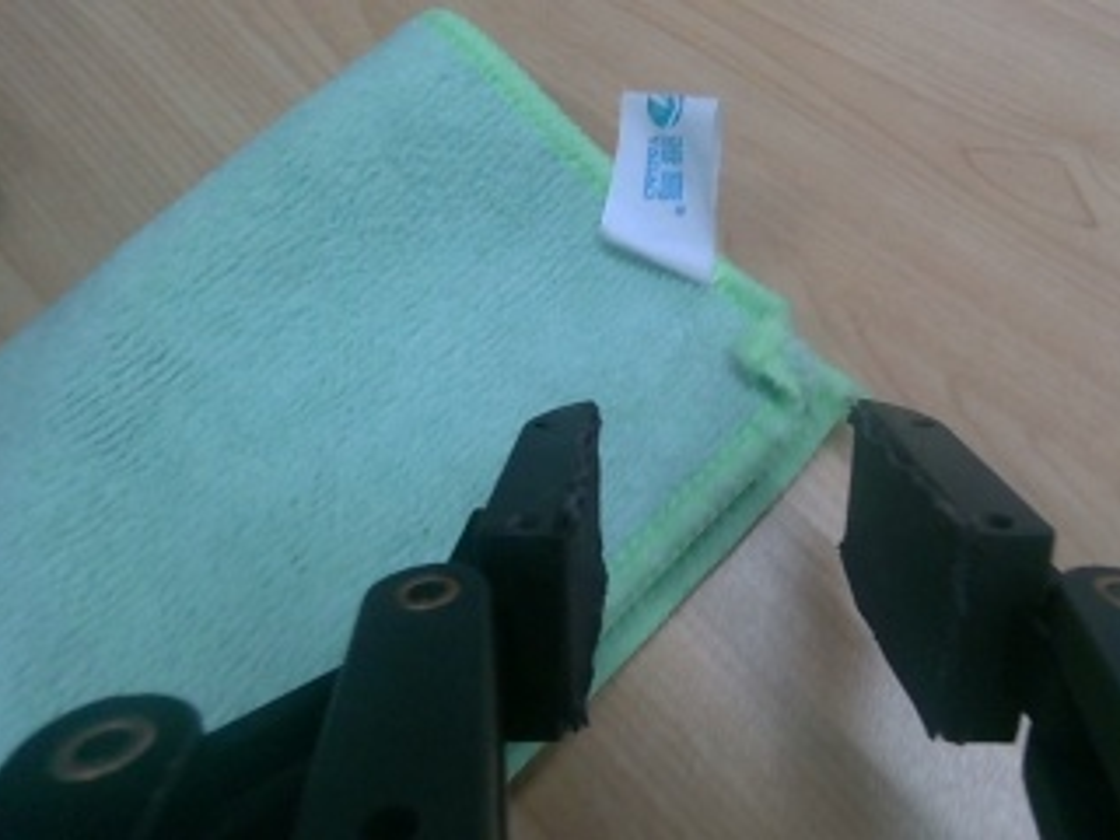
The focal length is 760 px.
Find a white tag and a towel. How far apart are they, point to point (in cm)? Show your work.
White tag: pixel (659, 222), depth ≈ 14.4 cm
Towel: pixel (222, 446), depth ≈ 13.0 cm
Gap in the image plane ≈ 8.6 cm
Depth gap = 14.4 − 13.0 = 1.4 cm
Total distance = √(gap in the image plane² + depth gap²) = √(8.6² + 1.4²) = 8.7 cm
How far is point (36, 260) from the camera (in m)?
0.163
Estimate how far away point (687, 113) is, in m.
0.150
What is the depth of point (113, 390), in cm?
13.1
